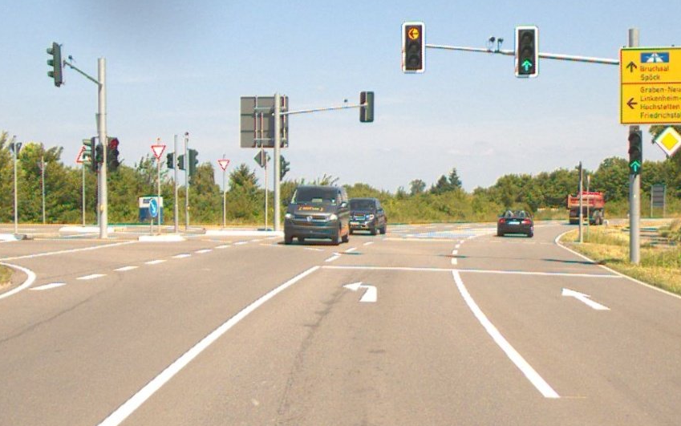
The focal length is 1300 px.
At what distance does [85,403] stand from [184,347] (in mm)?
3749

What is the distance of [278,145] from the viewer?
195 ft

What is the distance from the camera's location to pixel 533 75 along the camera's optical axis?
35.4 metres

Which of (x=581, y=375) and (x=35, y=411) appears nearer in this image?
(x=35, y=411)

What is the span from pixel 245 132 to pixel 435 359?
47.7m

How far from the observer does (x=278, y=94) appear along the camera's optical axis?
59.3 meters

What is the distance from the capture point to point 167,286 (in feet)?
75.1

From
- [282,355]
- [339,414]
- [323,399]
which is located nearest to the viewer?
[339,414]

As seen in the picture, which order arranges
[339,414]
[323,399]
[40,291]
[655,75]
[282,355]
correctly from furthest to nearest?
[655,75], [40,291], [282,355], [323,399], [339,414]

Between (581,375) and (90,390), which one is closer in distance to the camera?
(90,390)

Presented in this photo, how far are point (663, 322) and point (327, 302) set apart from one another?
5091 millimetres

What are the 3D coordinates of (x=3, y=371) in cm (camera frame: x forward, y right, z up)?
(1168, -302, -135)

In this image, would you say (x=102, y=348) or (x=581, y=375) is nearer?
(x=581, y=375)

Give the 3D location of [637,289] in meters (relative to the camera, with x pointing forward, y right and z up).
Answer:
(24.95, 5.75, -1.40)

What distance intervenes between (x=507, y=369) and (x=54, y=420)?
4680 millimetres

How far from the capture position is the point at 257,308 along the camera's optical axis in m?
18.5

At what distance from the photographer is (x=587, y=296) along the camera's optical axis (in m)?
22.2

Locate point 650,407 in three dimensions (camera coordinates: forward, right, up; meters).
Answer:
(10.16, 2.44, -1.45)

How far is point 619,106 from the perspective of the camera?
3516 centimetres

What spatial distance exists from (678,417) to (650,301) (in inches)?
484

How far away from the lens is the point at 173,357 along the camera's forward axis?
42.1 feet

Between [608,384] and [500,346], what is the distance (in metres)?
2.93

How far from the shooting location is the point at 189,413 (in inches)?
372
